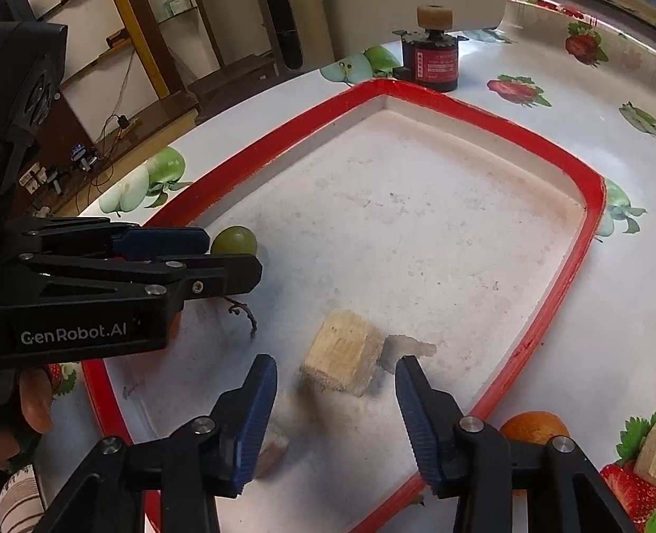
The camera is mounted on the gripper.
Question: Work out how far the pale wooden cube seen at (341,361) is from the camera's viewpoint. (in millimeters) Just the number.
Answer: 122

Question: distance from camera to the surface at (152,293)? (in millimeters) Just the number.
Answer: 82

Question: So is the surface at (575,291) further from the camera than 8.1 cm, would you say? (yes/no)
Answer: yes

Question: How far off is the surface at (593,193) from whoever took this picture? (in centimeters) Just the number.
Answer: 15.2

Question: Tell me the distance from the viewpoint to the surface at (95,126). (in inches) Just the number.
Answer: 57.8

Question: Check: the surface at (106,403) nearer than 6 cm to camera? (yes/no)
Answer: no

